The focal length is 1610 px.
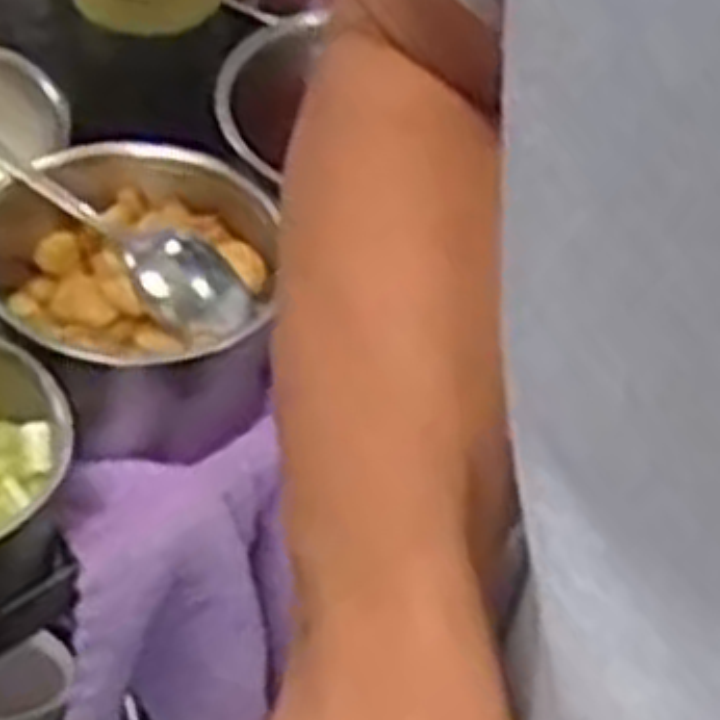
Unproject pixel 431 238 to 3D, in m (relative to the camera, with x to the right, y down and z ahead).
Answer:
(0.018, -0.030, 0.408)

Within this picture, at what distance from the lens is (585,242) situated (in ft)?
0.873

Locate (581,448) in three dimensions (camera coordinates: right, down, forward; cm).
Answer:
(3.7, 1.5, 27.5)

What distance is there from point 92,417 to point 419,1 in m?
0.308

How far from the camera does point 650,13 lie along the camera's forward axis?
0.252 meters

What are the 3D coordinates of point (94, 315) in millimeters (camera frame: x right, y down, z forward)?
(-114, -19, 684)

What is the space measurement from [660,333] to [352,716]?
133mm

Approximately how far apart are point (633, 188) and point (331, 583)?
146 millimetres

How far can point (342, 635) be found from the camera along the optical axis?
357 millimetres

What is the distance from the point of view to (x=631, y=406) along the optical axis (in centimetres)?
26.1

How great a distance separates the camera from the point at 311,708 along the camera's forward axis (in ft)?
1.140

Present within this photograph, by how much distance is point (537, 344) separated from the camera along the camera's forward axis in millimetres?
280

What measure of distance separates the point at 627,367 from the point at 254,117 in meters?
0.529

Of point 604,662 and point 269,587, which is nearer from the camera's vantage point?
point 604,662

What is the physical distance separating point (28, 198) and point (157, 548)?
0.175 m

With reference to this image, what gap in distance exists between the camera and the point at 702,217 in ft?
0.789

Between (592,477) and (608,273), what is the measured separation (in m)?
0.036

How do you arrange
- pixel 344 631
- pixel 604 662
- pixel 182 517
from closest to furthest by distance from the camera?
1. pixel 604 662
2. pixel 344 631
3. pixel 182 517

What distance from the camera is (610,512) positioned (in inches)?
10.70

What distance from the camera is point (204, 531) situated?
0.664 metres

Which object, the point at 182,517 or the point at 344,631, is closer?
the point at 344,631

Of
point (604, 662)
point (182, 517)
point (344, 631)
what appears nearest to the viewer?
point (604, 662)

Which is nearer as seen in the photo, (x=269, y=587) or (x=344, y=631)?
(x=344, y=631)
